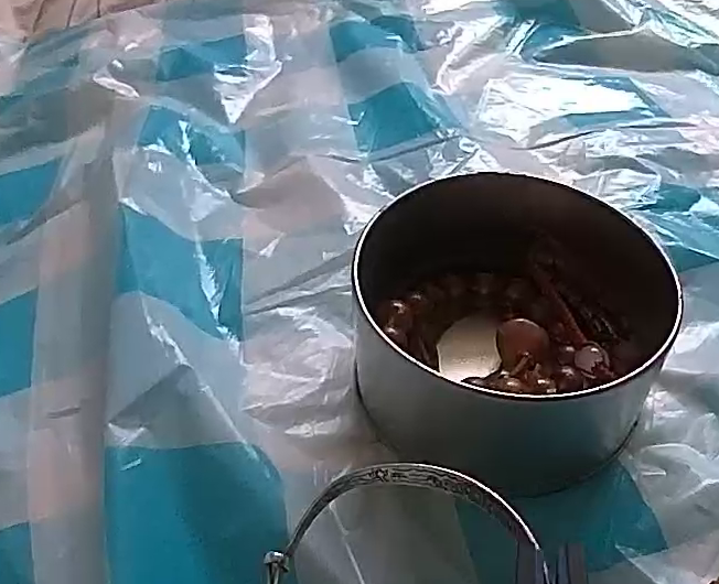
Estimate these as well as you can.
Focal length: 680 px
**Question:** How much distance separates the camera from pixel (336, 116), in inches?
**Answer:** Estimated at 13.6 in.

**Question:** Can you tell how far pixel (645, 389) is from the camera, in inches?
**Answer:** I'd estimate 7.0 in.

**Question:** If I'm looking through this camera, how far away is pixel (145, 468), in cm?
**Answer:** Roughly 17.5 cm.

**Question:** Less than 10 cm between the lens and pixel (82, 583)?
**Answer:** No.

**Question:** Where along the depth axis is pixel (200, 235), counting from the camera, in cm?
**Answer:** That's 26.7 cm.

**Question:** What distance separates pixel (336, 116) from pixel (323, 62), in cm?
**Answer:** Somewhere around 7.1 cm.

